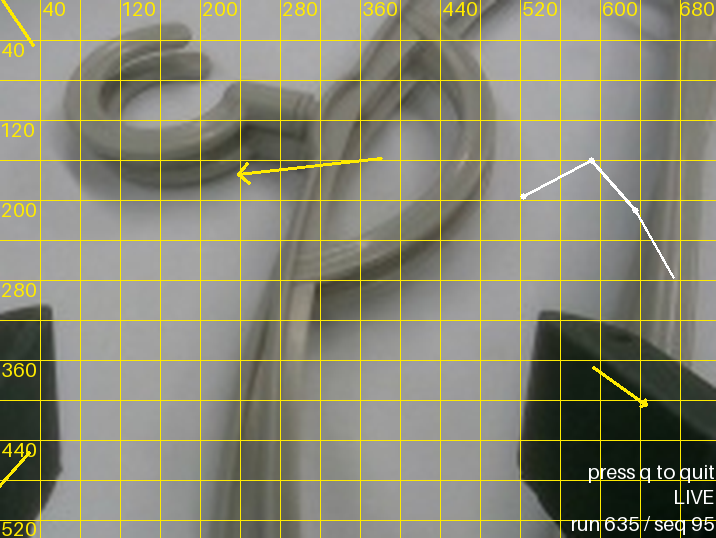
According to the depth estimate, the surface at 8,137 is 244 mm from the camera.
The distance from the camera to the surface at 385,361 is 209 mm.
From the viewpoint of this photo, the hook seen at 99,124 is 234 mm away.
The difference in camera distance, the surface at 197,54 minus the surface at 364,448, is 76 mm.
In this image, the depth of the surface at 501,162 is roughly 259 mm.
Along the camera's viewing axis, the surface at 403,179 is 249 mm out.
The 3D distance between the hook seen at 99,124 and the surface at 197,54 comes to 52 mm.
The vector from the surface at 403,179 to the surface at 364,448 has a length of 93 mm.
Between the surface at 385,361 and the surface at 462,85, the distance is 96 mm.
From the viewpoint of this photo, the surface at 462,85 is 251 mm away.
